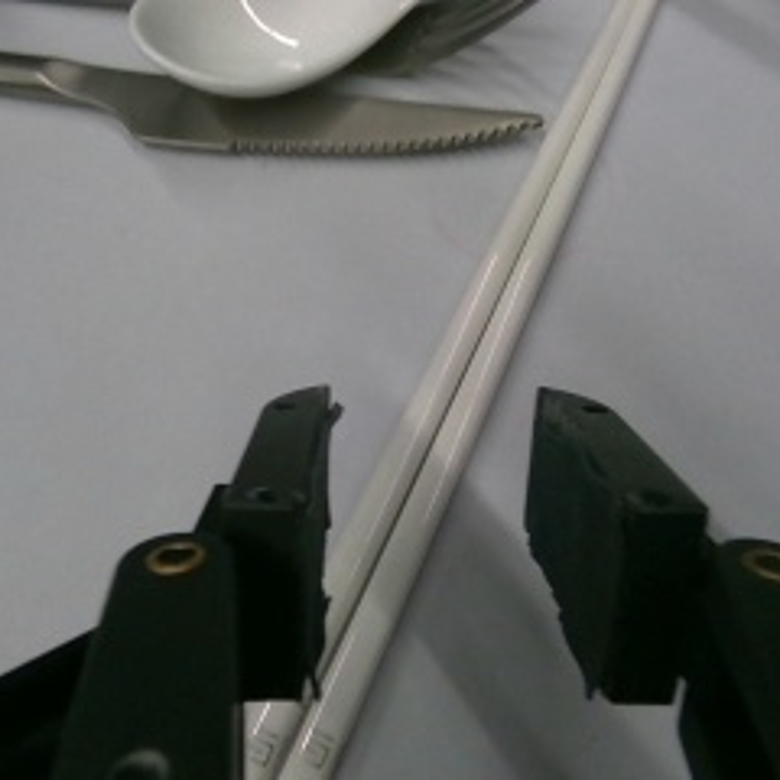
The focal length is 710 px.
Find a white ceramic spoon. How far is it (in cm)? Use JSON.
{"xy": [238, 47], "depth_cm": 16.4}
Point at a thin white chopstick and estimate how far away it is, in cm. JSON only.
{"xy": [352, 667], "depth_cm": 11.9}
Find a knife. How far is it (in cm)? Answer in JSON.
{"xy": [307, 121], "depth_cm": 16.7}
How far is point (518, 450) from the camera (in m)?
0.130
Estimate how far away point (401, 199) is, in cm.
15.7
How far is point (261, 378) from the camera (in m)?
0.144
